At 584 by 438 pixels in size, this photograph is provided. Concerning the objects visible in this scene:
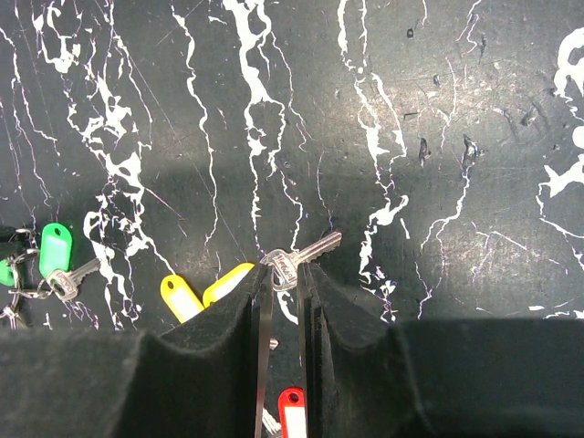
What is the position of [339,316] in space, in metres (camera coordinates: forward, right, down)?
(0.089, 0.012, 0.023)

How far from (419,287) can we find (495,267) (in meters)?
0.04

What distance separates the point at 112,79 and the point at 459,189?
213mm

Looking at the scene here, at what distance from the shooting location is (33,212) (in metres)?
0.26

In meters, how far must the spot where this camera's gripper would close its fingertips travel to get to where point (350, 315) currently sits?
0.07

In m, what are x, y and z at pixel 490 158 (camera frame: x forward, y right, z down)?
(0.170, 0.094, -0.031)

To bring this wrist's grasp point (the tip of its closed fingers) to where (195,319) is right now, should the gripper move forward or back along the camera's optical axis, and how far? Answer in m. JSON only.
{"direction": "back", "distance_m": 0.061}

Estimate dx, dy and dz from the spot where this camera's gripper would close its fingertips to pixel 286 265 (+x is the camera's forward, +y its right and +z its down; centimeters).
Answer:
(6.0, 0.4, 0.9)

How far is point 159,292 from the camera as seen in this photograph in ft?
0.79

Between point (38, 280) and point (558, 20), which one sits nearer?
point (558, 20)

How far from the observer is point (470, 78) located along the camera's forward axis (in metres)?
0.17

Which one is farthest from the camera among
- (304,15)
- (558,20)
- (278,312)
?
(278,312)

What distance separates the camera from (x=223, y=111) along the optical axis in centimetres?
20.5

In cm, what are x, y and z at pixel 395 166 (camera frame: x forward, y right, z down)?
(18.3, 5.3, -2.9)

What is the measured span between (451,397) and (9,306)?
1.172ft

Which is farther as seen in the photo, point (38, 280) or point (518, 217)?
point (38, 280)

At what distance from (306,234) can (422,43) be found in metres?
0.11

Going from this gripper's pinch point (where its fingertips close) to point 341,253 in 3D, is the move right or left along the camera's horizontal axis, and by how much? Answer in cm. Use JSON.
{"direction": "right", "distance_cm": 3.5}

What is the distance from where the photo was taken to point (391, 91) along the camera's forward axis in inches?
6.98

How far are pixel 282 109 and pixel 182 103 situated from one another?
0.06m

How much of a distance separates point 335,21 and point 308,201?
0.09 metres

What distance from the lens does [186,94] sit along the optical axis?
8.24 inches

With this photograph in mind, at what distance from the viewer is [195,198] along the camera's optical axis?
0.722ft

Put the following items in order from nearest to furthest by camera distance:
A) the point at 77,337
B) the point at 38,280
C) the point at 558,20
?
the point at 77,337, the point at 558,20, the point at 38,280

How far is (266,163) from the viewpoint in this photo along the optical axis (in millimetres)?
203

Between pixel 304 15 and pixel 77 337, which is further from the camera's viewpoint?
pixel 304 15

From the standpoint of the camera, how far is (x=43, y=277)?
27.1 centimetres
